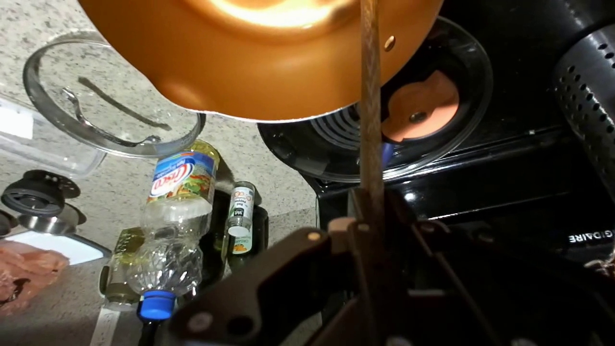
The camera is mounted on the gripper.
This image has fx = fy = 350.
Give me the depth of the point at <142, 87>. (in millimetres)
Looks like 505 millimetres.

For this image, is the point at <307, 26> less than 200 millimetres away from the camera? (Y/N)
N.

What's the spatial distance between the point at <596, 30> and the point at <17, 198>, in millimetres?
Best guess: 923 millimetres.

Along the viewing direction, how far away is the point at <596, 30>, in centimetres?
The point at <596, 30> sits about 39.1 centimetres away.

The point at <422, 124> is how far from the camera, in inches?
About 10.3 inches from the camera.

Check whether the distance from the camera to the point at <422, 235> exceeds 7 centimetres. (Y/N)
Y.

